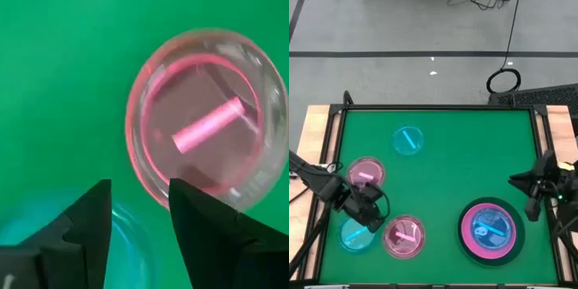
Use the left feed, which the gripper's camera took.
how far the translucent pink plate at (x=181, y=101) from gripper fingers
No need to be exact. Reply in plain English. The translucent pink plate at (x=181, y=101) is 6 inches away.
